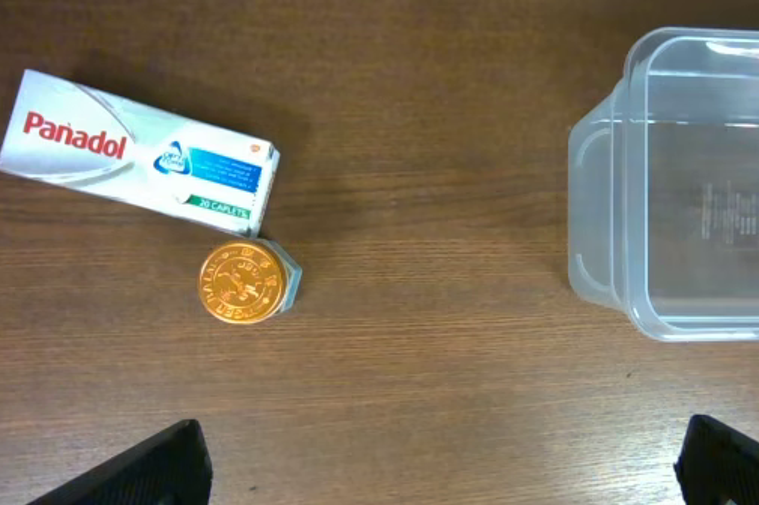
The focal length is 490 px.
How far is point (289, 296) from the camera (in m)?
0.248
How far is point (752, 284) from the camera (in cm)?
31.8
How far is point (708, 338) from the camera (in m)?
0.212
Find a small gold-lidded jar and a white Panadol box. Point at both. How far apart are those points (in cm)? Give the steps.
Small gold-lidded jar: at (248, 278), depth ≈ 22.5 cm
White Panadol box: at (95, 143), depth ≈ 23.8 cm
Gap in the image plane ≈ 10.5 cm
Depth gap = 23.8 - 22.5 = 1.3 cm
Distance = sqrt(gap in the image plane^2 + depth gap^2) = sqrt(10.5^2 + 1.3^2) = 10.6 cm
